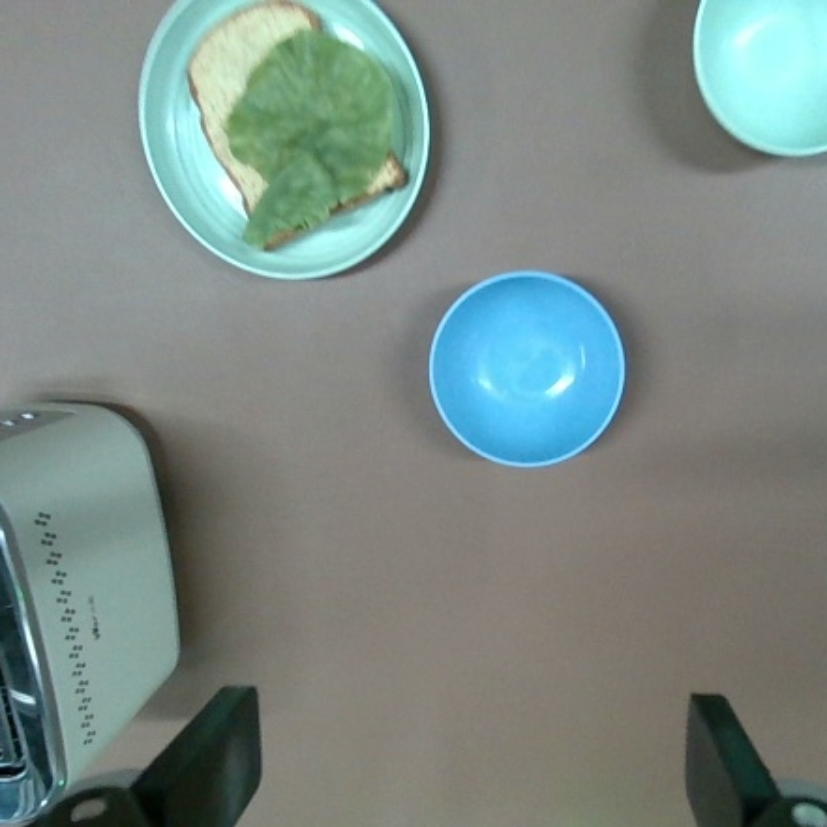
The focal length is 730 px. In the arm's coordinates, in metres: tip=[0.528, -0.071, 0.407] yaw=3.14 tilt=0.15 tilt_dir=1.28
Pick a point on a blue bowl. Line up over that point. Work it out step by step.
Blue bowl: pixel (527, 364)
Going straight down, the gripper lands at: (527, 420)
Gap right in the image ≈ 0.001 m
Gap up in the image ≈ 0.041 m
Image right, in the arm's axes = (cos(yaw), sin(yaw)) = (cos(3.14), sin(3.14)) = (-1.000, 0.002)
Image up, in the arm's axes = (-sin(yaw), cos(yaw)) = (-0.002, -1.000)
Move = gap right · image right + gap up · image up = 0.001 · (-1.000, 0.002) + 0.041 · (-0.002, -1.000) = (-0.001, -0.041) m
New position = tip + move = (0.528, -0.071) + (-0.001, -0.041) = (0.527, -0.112) m
Length of the move = √((-0.001)² + (-0.041)²) = 0.041 m
Lined up already (within 0.02 m)? 0.041 ≥ 0.02, so no
